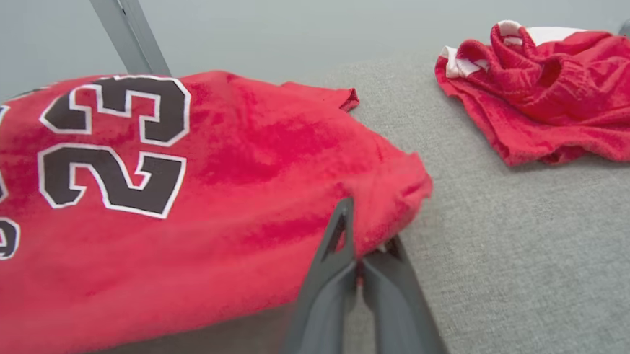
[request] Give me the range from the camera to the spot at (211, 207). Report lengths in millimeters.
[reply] Roughly 205 mm from the viewpoint.
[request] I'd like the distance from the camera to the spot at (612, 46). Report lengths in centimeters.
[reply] Roughly 25.6 cm from the viewpoint.
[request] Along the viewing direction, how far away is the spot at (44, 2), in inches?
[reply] Approximately 24.1 in.
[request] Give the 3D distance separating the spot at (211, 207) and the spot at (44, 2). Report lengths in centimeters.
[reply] Close to 64.4 cm.
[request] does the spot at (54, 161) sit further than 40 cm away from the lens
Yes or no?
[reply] no
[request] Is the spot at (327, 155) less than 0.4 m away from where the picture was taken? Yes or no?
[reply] yes
